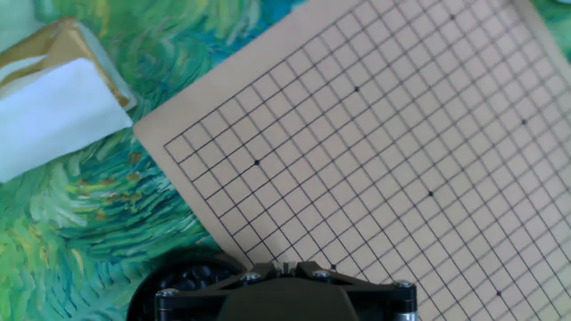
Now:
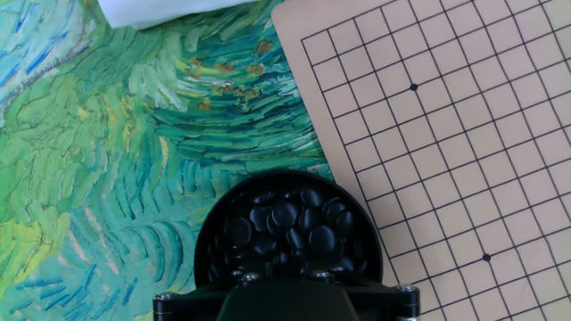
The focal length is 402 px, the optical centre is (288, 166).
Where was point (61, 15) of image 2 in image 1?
out of view
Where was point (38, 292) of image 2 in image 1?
out of view
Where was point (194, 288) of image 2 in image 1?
out of view
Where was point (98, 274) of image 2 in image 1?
out of view
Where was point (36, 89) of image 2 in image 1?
out of view
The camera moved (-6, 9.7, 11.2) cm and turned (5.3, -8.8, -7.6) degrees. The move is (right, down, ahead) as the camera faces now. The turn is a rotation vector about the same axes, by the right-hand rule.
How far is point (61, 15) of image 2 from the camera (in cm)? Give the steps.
Match in image 1: out of view, so can't triangulate
Estimated depth ≈ 35.5 cm
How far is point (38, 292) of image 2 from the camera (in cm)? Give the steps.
Match in image 1: out of view, so can't triangulate
Estimated depth ≈ 34.1 cm
